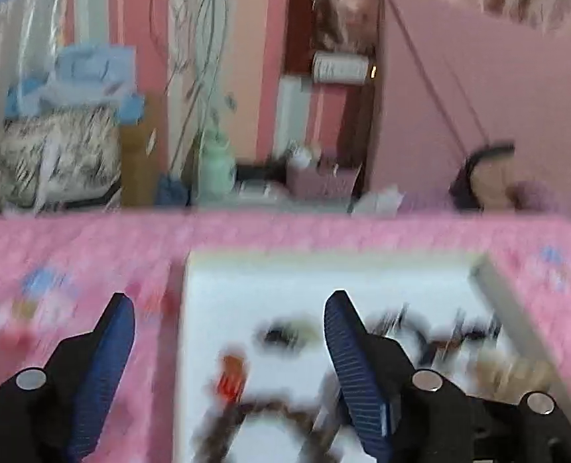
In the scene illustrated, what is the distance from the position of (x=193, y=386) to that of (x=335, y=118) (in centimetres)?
94.2

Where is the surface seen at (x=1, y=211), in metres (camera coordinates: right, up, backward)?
(-0.455, 0.025, -0.547)

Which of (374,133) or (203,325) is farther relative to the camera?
(374,133)

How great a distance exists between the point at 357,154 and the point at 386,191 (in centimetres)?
15.0

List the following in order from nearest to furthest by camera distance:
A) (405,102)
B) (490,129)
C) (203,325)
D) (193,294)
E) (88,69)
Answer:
(203,325)
(193,294)
(88,69)
(405,102)
(490,129)

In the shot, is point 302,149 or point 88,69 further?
point 302,149

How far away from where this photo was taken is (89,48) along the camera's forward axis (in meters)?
0.823

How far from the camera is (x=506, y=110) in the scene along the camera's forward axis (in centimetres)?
104.4

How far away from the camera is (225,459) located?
0.236 metres

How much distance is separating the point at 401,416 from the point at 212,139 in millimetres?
1012

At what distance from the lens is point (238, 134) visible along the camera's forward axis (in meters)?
1.072

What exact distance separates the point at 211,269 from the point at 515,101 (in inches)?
43.05

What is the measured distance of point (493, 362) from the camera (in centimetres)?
32.8

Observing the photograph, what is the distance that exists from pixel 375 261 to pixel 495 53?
0.930 m

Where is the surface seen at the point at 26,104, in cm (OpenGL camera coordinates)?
(-49.7, 24.2, -64.9)

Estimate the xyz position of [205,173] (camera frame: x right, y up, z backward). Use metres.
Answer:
(-0.204, 0.148, -1.028)

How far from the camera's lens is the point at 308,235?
17.80 inches

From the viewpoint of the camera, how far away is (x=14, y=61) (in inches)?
25.71

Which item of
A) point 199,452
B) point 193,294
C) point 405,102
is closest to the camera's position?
point 199,452

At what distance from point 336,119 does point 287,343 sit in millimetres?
881

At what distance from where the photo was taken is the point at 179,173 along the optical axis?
1.107 meters

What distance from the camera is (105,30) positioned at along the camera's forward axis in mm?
845

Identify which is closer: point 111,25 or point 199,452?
point 199,452
